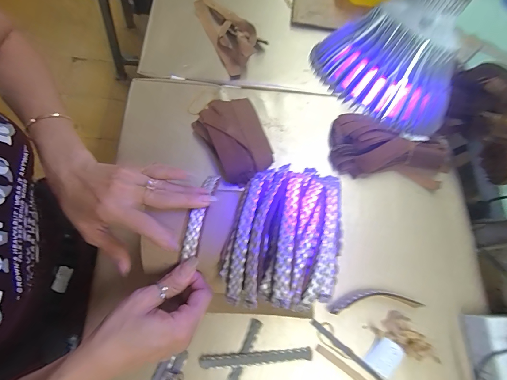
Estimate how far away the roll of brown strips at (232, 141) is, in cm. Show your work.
Edges: (213, 100), (259, 171)
Physical span ~ 12.9 cm
Apparent span = sqrt((259 - 213)**2 + (171 - 100)**2) = 85 px
Focal length ~ 290 px
Distance from the camera = focal length * physical span / apparent span = 290 * 12.9 / 85 = 44.0 cm
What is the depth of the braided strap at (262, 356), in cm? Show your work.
Edges: (198, 362), (312, 353)
Physical span ~ 13.6 cm
Apparent span = sqrt((312 - 198)**2 + (362 - 353)**2) = 114 px
Distance from the camera = focal length * physical span / apparent span = 290 * 13.6 / 114 = 34.6 cm
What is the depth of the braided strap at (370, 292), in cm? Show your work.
Edges: (329, 312), (423, 303)
Physical span ~ 12.5 cm
Apparent span = sqrt((423 - 329)**2 + (312 - 303)**2) = 94 px
Distance from the camera = focal length * physical span / apparent span = 290 * 12.5 / 94 = 38.6 cm
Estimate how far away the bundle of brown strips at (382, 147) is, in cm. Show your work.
Edges: (329, 141), (449, 161)
Physical span ~ 18.4 cm
Apparent span = sqrt((449 - 329)**2 + (161 - 141)**2) = 122 px
Distance from the camera = focal length * physical span / apparent span = 290 * 18.4 / 122 = 43.7 cm
